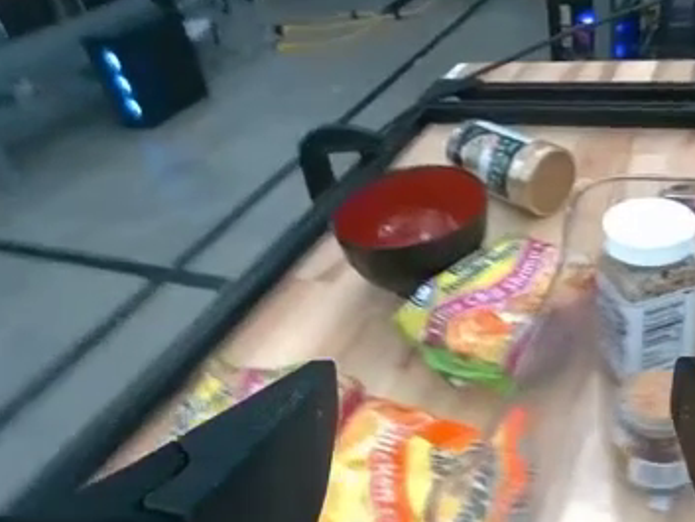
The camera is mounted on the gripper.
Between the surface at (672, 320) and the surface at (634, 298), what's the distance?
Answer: 2.8 centimetres
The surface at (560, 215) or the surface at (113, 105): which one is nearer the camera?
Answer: the surface at (560, 215)
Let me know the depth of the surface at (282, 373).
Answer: 40.2 centimetres
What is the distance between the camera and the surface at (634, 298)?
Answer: 30.1 centimetres
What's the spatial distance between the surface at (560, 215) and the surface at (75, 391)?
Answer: 176.9 centimetres
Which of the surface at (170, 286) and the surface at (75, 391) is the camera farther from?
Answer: the surface at (170, 286)
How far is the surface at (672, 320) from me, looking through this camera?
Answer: 30.7 centimetres
